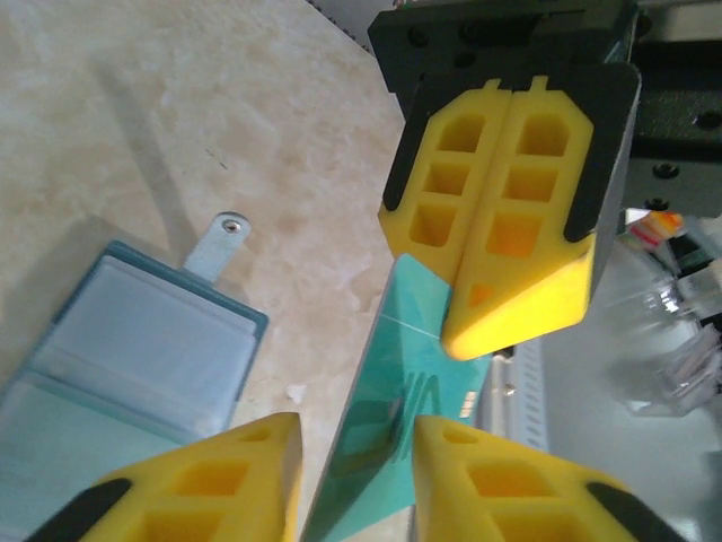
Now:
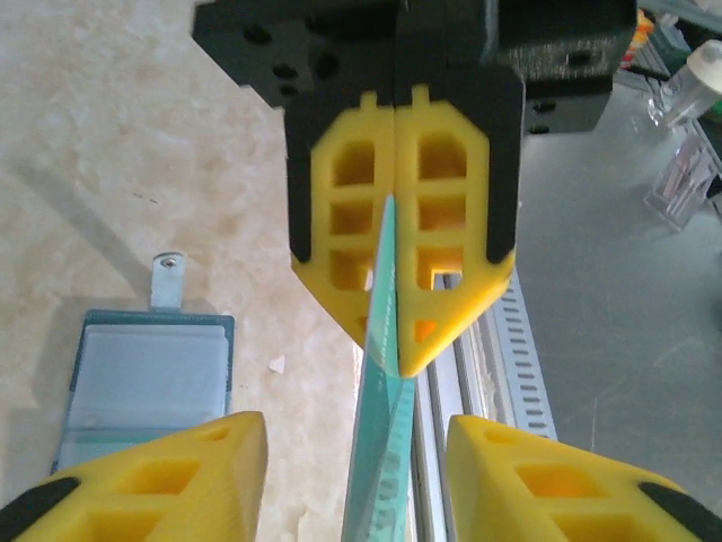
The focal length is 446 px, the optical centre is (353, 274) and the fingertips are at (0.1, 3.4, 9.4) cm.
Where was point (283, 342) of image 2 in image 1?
[309, 370]
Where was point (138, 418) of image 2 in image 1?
[123, 390]
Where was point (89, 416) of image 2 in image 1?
[62, 362]
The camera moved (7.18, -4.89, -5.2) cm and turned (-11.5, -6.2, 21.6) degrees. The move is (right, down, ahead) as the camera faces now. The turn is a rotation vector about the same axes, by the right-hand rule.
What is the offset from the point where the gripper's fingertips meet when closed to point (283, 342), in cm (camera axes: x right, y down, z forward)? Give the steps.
Same point in image 1: (309, 370)
Lens distortion: small
With the camera's turn undone = (309, 370) rotated by (11.5, 6.2, -21.6) degrees = (378, 281)
Disparity in x = 378 - 283 = 95 px
Pixels from centre = 378 - 353 = 25 px
Depth = (focal length * move right - pixels from centre * move ahead) / disparity = (446 * 7.18 - 25 * (-5.2)) / 95 = (3202.28 - (-130)) / 95 = 3332.28 / 95 = 35.1 cm
Right of the camera = (x - centre x) * depth / focal length = (283 - 353) * 35.1 / 446 = -5.5 cm
Down from the camera = (y - centre y) * depth / focal length = (342 - 274) * 35.1 / 446 = 5.4 cm
Offset = (right, down, depth) - fingertips = (-5.5, 5.4, 35.1) - (0.1, 3.4, 9.4) = (-5.6, 2.0, 25.7) cm
Is that point where the fingertips would close? no
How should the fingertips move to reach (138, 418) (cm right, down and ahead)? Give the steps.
Same point in image 1: (123, 390)
Lens distortion: small
With the camera's turn undone = (123, 390) rotated by (11.5, 6.2, -21.6) degrees = (226, 358)
Disparity in x = 226 - 138 = 88 px
Pixels from centre = 226 - 353 = -127 px
Depth = (focal length * move right - pixels from centre * move ahead) / disparity = (446 * 7.18 - (-127) * (-5.2)) / 88 = (3202.28 - 660.4) / 88 = 2541.88 / 88 = 28.9 cm
Right of the camera ~ -14.1 cm
Down from the camera ~ 9.4 cm
Offset = (right, down, depth) - fingertips = (-14.1, 9.4, 28.9) - (0.1, 3.4, 9.4) = (-14.2, 6.0, 19.5) cm
Is that point where the fingertips would close? no
